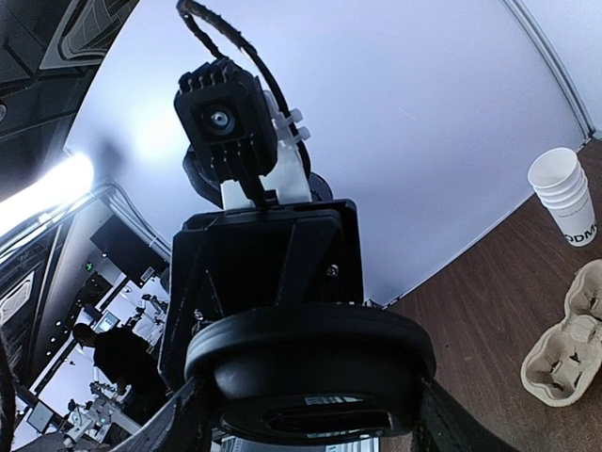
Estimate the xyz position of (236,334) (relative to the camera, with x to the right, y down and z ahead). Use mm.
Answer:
(-18, 29, 79)

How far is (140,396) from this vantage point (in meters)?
2.139

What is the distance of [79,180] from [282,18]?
58.8cm

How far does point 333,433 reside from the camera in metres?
0.101

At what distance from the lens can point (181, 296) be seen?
12.9 centimetres

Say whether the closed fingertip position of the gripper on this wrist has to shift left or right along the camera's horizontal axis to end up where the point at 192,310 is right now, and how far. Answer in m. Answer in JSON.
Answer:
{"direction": "left", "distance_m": 0.050}

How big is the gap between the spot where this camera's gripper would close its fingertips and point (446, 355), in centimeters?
51.5

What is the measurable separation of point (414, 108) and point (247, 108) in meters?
0.558

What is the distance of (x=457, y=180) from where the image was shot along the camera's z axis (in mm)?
649

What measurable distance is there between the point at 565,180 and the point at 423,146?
1.057 feet

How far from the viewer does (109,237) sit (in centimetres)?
82.5

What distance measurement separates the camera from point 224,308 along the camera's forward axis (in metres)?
0.165

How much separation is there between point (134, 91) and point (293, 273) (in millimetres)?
707

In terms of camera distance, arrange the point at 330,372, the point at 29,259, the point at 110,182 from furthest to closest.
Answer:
1. the point at 29,259
2. the point at 110,182
3. the point at 330,372

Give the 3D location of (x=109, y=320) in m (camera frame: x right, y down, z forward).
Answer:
(-2.156, 1.066, 2.953)

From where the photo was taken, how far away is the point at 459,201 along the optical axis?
66.9 cm

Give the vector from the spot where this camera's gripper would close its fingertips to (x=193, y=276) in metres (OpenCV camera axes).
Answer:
(-0.053, -0.031, 0.046)

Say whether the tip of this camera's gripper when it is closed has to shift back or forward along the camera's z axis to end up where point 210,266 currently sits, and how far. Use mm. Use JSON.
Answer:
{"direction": "forward", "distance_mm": 64}

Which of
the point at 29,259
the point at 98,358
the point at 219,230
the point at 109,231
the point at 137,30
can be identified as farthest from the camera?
the point at 29,259

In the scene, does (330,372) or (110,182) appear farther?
(110,182)

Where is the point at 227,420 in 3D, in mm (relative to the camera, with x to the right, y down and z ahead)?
(-25, 63, 87)

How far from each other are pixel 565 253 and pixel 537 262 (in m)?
0.058

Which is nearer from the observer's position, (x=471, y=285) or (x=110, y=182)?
(x=471, y=285)

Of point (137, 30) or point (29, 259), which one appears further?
point (29, 259)

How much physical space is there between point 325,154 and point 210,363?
0.605 metres

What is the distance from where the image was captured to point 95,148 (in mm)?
692

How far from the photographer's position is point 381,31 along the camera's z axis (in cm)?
53.1
